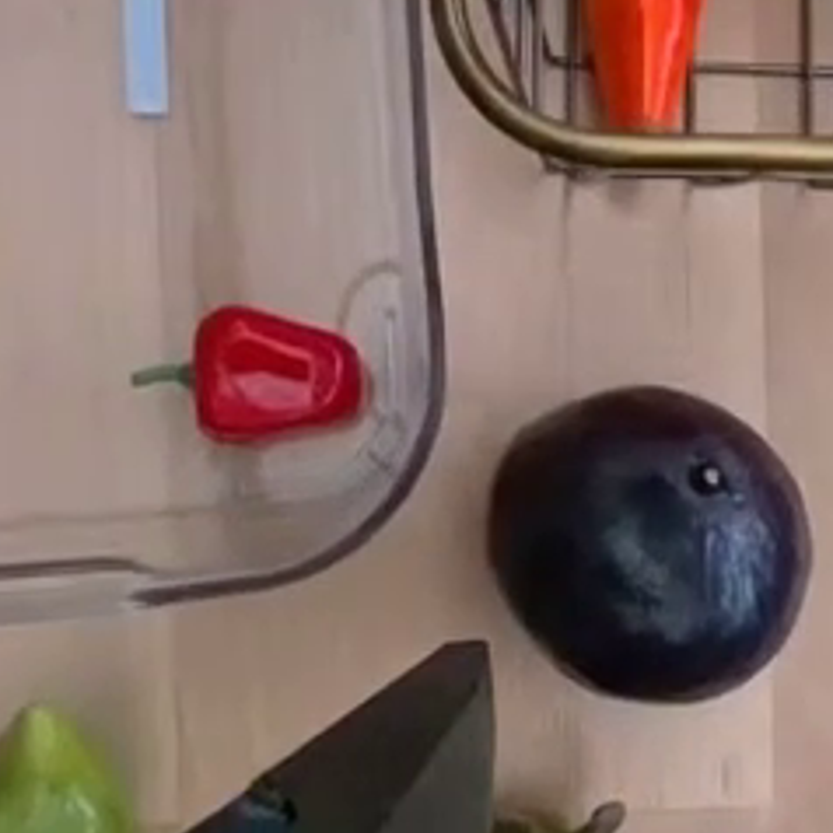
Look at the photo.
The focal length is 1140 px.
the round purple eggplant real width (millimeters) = 66
